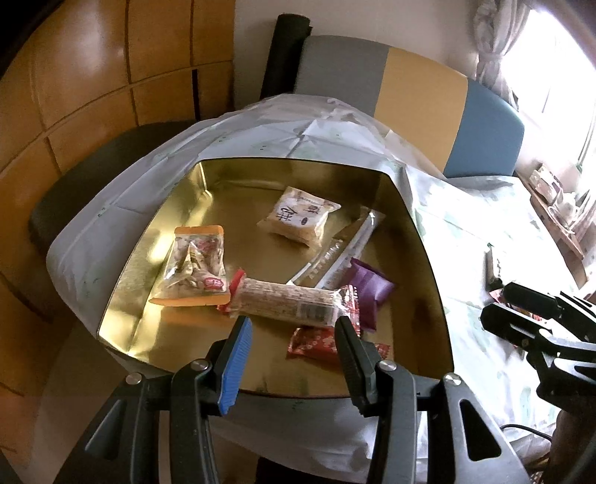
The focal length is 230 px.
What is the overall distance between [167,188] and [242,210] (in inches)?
6.07

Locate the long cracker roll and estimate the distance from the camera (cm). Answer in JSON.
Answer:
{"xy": [287, 303], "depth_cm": 18.0}

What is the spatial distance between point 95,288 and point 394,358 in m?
0.338

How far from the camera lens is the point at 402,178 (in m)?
0.396

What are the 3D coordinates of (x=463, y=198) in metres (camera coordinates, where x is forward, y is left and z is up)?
(0.399, -0.390, 0.138)

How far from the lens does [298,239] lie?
24.8 centimetres

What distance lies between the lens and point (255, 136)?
1.452ft

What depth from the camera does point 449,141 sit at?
0.722m

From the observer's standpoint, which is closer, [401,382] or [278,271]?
[401,382]

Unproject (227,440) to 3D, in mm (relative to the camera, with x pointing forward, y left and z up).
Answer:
(134, 51, -143)

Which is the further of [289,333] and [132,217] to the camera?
[132,217]

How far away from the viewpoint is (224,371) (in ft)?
0.239

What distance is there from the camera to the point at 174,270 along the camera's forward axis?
20.1 cm

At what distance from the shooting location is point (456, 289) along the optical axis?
0.240 metres

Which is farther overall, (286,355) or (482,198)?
(482,198)

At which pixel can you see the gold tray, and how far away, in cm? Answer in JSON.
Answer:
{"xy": [428, 261], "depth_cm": 18.9}

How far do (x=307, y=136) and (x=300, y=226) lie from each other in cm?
33.1

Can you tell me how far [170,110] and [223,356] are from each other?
114.6 cm

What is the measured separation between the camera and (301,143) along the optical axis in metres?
0.440
